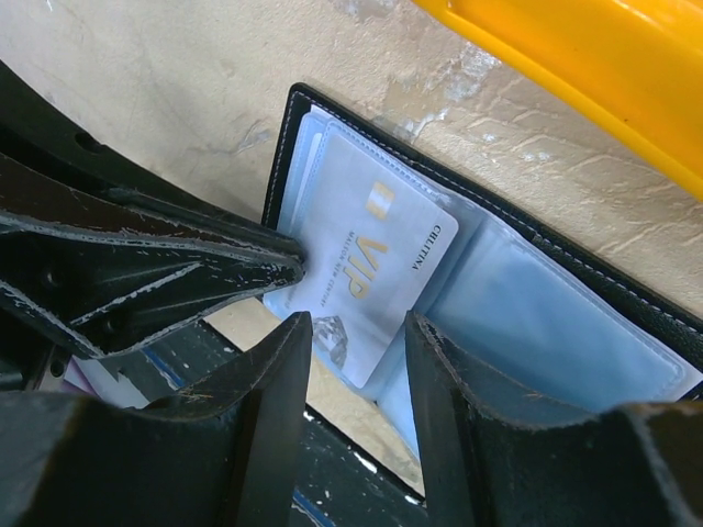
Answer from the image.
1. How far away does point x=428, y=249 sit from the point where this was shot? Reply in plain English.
Measured from the camera, point x=428, y=249 is 0.14 m away.
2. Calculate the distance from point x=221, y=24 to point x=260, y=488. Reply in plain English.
distance from point x=221, y=24 to point x=260, y=488 is roughly 0.18 m
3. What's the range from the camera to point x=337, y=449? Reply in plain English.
The distance from the camera to point x=337, y=449 comes out to 0.21 m.
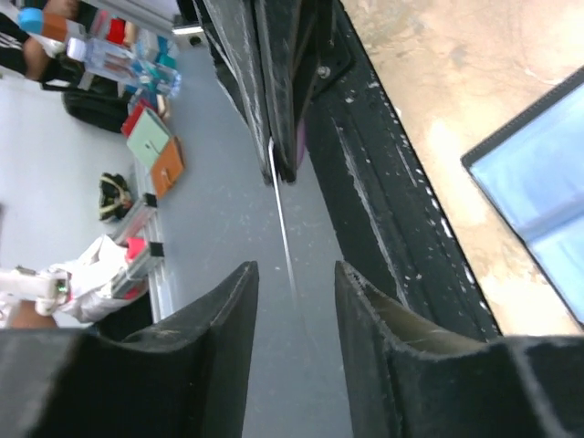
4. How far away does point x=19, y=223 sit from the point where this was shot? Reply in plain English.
Measured from the camera, point x=19, y=223 is 2.05 m away.
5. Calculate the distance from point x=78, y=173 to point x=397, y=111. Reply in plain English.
distance from point x=78, y=173 to point x=397, y=111 is roughly 2.59 m
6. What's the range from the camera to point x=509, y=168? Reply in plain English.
The distance from the camera to point x=509, y=168 comes out to 0.27 m.
